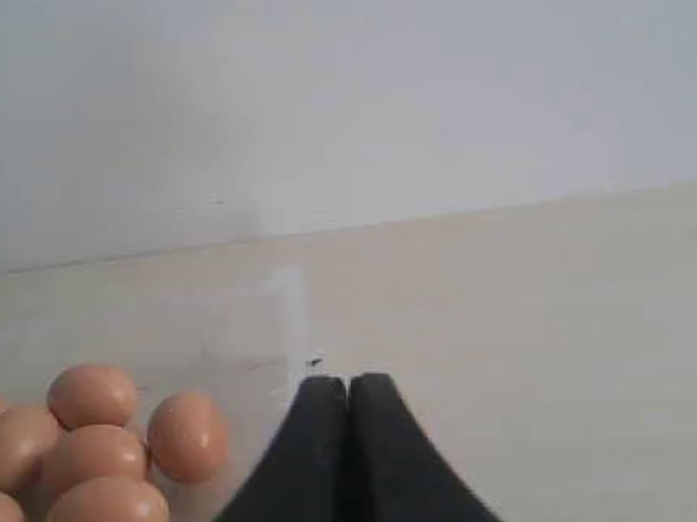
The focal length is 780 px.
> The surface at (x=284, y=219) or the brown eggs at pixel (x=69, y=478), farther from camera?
The surface at (x=284, y=219).
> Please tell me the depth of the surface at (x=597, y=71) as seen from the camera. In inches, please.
Approximately 25.6 in.
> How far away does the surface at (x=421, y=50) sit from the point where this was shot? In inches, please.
Approximately 25.0 in.
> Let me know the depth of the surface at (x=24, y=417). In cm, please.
Approximately 43.8 cm.
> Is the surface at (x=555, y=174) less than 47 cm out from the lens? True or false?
False.
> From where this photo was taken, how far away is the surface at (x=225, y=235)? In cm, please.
Approximately 72.2 cm.
